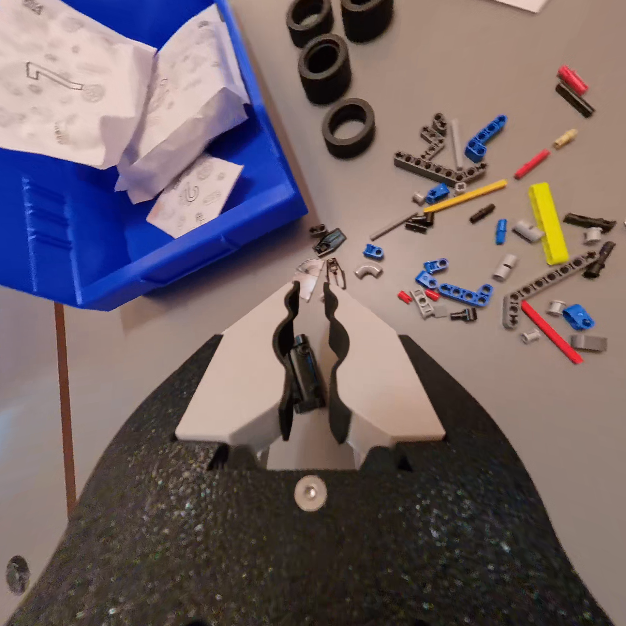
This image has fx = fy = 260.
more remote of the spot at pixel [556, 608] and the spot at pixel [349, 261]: the spot at pixel [349, 261]
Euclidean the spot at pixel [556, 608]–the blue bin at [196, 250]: 216mm
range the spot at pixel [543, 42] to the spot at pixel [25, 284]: 410mm
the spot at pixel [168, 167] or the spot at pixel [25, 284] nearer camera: the spot at pixel [25, 284]
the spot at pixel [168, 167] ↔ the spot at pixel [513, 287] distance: 301mm
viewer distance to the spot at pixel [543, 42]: 190mm
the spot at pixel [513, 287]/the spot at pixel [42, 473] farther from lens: the spot at pixel [42, 473]
